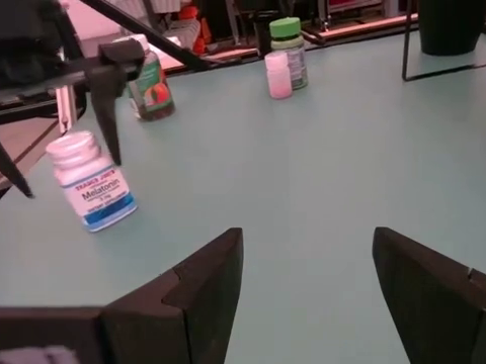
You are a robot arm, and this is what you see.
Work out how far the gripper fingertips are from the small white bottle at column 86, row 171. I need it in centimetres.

24 centimetres.

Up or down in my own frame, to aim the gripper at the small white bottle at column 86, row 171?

Down.

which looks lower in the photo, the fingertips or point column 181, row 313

Point column 181, row 313.

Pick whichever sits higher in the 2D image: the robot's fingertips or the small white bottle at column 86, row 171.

The small white bottle at column 86, row 171.

